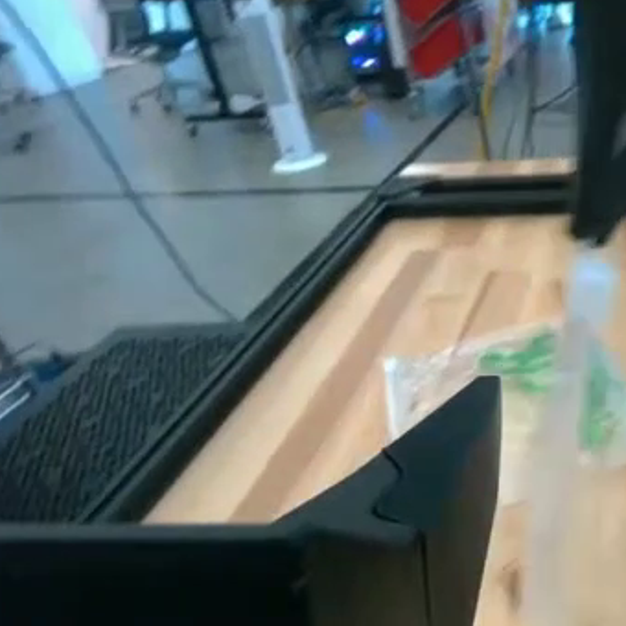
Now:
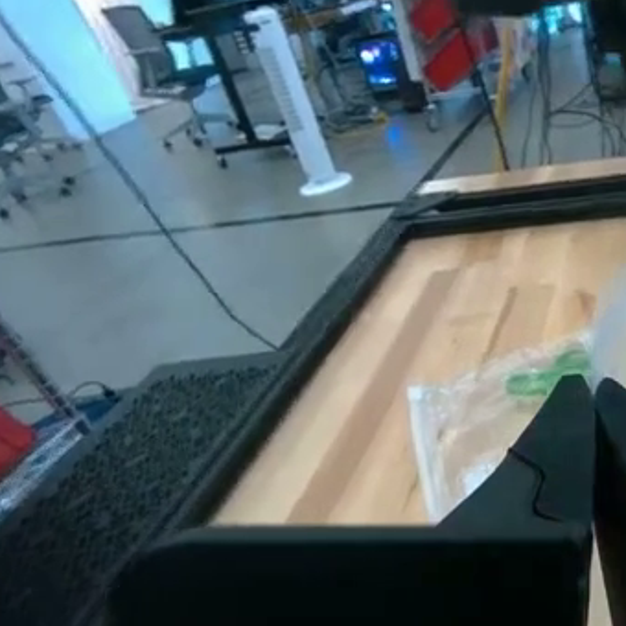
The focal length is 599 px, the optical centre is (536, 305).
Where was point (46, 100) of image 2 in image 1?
[8, 48]
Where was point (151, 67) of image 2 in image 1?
[123, 26]
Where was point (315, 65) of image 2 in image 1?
[297, 40]
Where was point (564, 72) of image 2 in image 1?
[551, 71]
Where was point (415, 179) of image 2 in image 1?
[392, 164]
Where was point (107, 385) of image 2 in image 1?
[58, 349]
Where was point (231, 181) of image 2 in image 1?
[200, 150]
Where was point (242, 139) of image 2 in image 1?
[215, 108]
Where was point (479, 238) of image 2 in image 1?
[459, 222]
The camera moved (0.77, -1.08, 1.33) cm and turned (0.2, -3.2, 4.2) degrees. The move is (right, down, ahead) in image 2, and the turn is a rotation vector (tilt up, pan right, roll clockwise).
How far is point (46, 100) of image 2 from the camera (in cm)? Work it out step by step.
Same point in image 1: (8, 48)
Lens distortion: too large to triangulate
Estimated depth ≈ 404.3 cm
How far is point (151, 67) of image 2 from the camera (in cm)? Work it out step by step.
Same point in image 1: (123, 26)
Lens distortion: too large to triangulate
Estimated depth ≈ 401.6 cm
